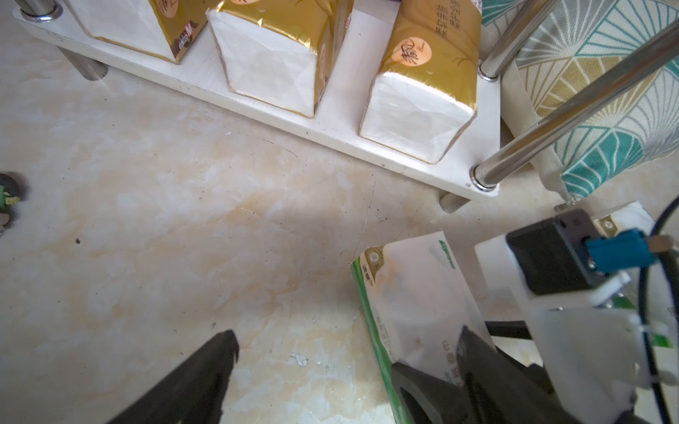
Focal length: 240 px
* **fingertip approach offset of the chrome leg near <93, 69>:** 0.251 m
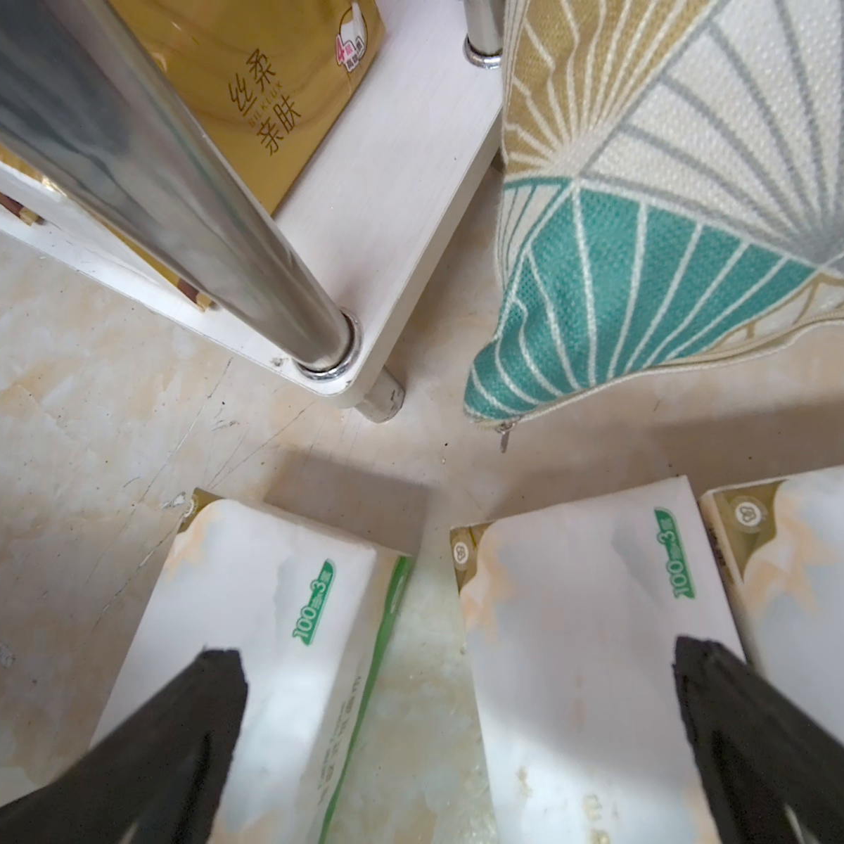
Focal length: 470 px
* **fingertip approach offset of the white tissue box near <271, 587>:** 0.070 m
